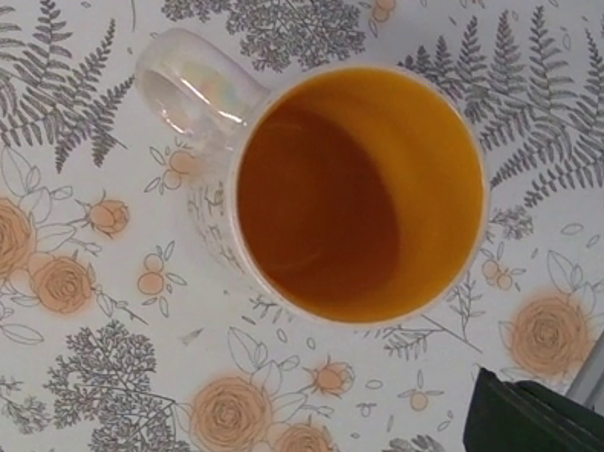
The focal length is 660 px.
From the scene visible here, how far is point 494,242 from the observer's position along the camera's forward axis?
1.206 ft

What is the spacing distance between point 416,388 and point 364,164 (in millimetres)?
130

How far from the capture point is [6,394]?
0.981 feet

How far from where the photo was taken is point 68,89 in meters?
0.300

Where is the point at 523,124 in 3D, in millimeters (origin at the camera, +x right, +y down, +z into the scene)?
(113, -54, 370)

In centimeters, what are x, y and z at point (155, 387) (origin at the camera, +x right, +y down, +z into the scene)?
(-7.2, 8.0, 32.0)

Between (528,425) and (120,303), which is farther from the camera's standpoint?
(120,303)

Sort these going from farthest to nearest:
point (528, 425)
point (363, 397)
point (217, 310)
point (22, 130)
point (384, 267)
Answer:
point (363, 397) → point (217, 310) → point (22, 130) → point (384, 267) → point (528, 425)

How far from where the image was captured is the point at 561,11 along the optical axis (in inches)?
14.70

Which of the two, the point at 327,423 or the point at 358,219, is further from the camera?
the point at 327,423

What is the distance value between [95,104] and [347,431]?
0.208 metres

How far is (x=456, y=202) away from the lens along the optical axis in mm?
241

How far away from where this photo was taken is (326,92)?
0.801 ft

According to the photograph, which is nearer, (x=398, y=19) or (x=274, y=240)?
(x=274, y=240)

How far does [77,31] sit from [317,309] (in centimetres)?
18.2

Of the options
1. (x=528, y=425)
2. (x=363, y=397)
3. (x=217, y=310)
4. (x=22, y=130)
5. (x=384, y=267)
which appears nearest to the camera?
(x=528, y=425)

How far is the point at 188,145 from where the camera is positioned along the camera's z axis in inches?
12.57

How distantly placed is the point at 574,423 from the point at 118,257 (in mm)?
255

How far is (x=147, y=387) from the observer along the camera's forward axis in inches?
12.55

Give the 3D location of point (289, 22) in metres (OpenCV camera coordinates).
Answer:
(-0.007, -0.103, 0.331)

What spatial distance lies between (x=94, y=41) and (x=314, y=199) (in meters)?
0.132

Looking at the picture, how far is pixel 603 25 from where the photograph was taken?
38.0 centimetres

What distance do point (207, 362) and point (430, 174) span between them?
0.484 feet
